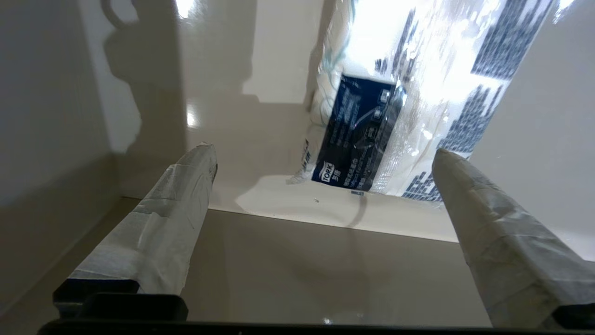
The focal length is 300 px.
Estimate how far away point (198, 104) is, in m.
0.224
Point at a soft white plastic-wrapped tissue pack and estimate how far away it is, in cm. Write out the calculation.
Location: (422, 56)
Endpoints: (319, 65), (494, 109)
Size in pixels = sqrt((494 - 319)^2 + (109 - 65)^2) = 180 px
Physical size ≈ 10.4 cm
Depth = focal length * physical size / size in pixels = 300 * 10.4 / 180 = 17.3 cm
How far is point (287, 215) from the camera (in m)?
0.260
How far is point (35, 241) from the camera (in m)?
0.172
